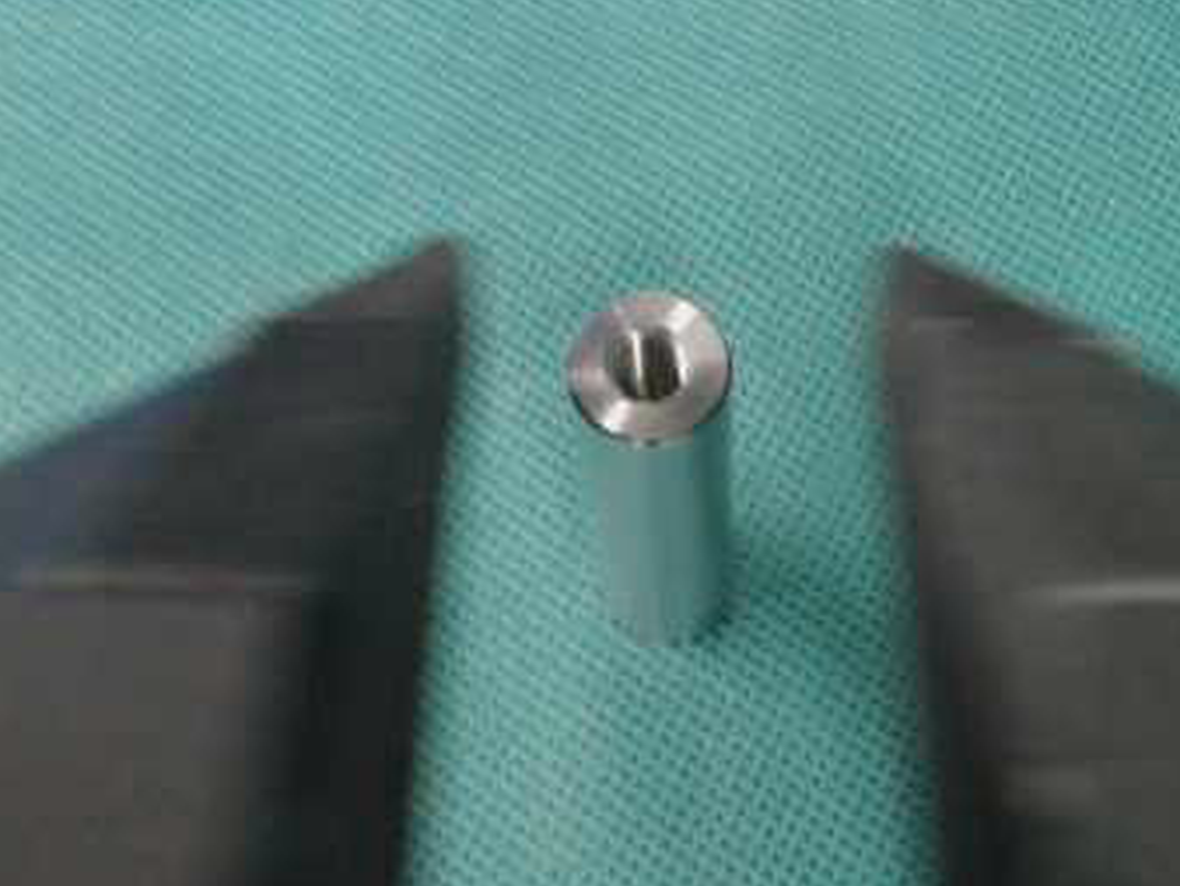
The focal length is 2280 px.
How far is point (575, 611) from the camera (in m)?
0.201
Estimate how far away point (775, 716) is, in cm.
19.6
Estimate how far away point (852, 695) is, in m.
0.197
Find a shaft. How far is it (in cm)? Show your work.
Position in the image: (653, 464)
Opposite edges: (590, 469), (726, 469)
Size in pixels = 726 − 590 = 136 px
True size ≈ 1.0 cm
Depth = focal length × true size / size in pixels = 2280 × 1.0 / 136 = 16.8 cm
